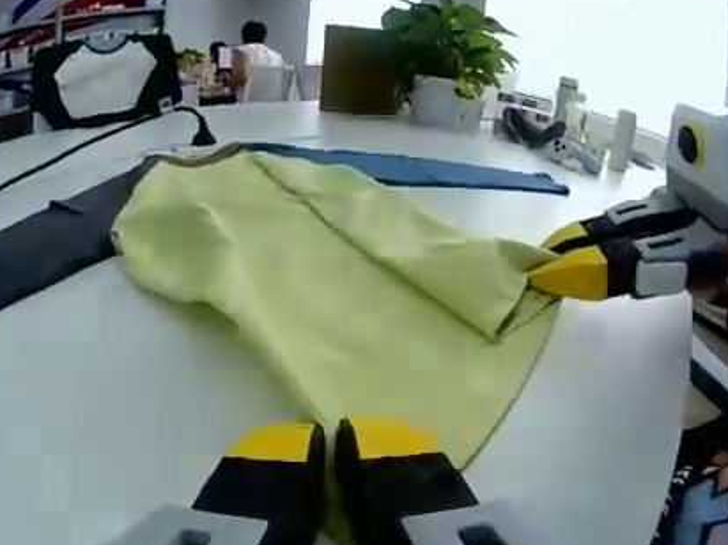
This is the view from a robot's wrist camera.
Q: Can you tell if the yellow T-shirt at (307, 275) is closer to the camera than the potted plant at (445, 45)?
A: Yes.
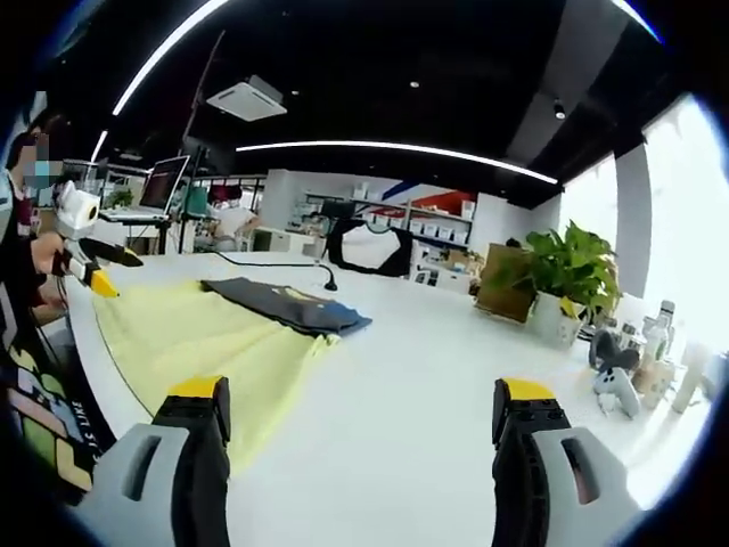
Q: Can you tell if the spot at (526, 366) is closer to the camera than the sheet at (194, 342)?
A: No.
